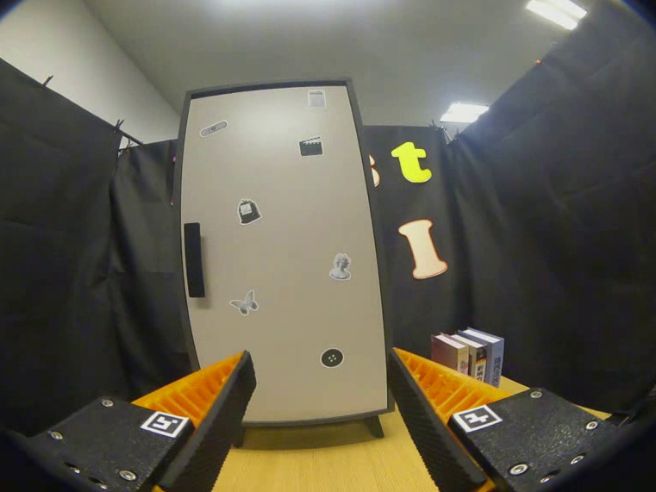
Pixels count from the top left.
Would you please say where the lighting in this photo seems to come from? The scene is lit by bright lights on the ceiling.
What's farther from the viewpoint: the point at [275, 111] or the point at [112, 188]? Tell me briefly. That's the point at [112, 188].
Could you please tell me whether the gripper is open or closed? It is open.
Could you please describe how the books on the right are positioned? The books are standing upright side by side.
